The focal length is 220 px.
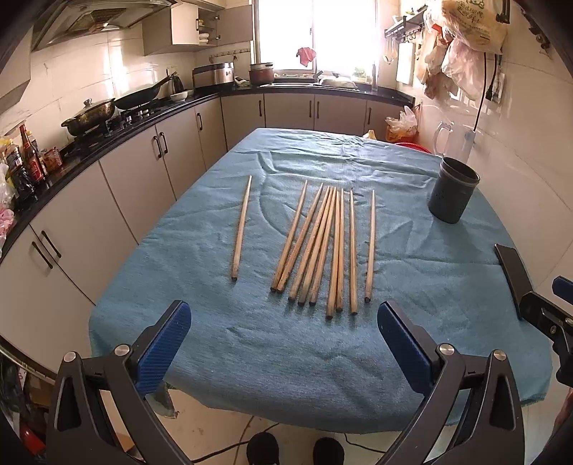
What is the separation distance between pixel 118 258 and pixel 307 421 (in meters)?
1.034

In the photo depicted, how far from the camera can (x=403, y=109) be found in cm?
118.0

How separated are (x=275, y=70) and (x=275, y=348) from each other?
7.484 feet

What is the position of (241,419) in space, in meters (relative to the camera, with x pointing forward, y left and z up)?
(0.545, 0.147, -0.612)

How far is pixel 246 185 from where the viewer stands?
0.394m

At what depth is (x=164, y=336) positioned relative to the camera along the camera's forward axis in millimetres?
80

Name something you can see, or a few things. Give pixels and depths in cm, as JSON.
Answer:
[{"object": "blue tablecloth", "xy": [286, 339], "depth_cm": 19.0}, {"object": "dark round holder", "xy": [451, 194], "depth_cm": 29.2}]

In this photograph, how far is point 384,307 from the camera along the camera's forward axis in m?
0.100

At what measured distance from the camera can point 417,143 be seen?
44.73 inches

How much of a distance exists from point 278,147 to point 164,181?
2.767ft

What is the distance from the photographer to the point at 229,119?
1.526 metres

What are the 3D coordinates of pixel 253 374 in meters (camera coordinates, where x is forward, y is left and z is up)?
(0.164, 0.028, -0.119)

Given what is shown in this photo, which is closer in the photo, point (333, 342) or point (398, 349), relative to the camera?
point (398, 349)

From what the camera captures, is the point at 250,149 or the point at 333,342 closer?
the point at 333,342

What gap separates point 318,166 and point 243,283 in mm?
321

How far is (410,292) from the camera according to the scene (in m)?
0.228

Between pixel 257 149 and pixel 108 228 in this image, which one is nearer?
pixel 257 149

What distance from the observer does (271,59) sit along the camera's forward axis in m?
1.594
